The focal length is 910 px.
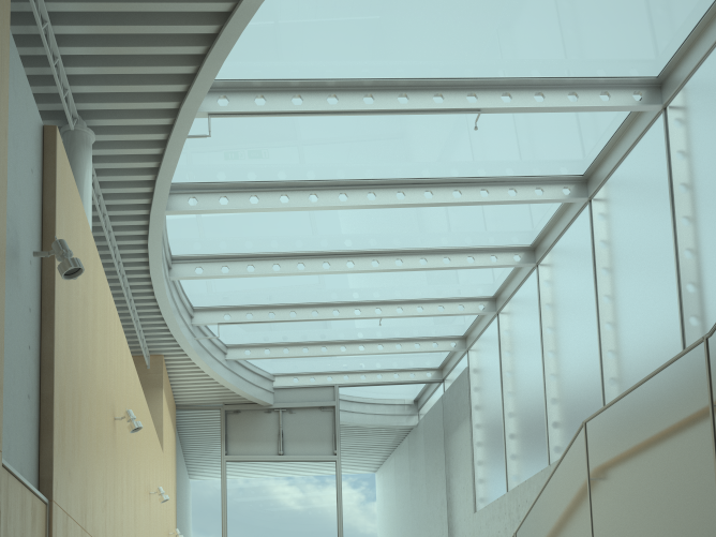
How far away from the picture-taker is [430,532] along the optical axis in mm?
15364

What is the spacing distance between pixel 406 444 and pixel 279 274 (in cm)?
574

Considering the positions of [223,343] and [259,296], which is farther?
[223,343]

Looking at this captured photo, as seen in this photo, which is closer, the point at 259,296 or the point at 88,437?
the point at 88,437

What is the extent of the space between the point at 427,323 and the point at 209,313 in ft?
11.2

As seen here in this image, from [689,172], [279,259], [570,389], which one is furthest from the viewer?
[279,259]

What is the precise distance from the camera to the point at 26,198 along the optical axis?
480cm

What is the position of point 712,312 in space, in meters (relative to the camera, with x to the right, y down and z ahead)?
(2.83, 0.35, 7.49)

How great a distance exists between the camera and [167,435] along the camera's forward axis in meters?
13.3

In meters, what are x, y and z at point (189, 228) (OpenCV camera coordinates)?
(-1.85, -0.39, 10.56)

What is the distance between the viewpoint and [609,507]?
5.29m

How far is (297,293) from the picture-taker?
12626 millimetres

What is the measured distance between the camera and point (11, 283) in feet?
14.2

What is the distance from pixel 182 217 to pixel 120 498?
3.76 metres

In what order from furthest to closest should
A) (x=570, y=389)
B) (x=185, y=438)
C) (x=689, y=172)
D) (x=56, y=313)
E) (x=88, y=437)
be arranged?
(x=185, y=438), (x=570, y=389), (x=689, y=172), (x=88, y=437), (x=56, y=313)

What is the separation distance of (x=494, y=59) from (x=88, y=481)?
4.82 m

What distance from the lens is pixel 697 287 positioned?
25.5 feet

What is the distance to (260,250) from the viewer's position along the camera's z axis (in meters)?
11.3

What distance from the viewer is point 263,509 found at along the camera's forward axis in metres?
15.1

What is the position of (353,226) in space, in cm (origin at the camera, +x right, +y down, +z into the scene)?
(-5, -43, 1092)

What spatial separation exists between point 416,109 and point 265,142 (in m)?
1.50

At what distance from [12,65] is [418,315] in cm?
902
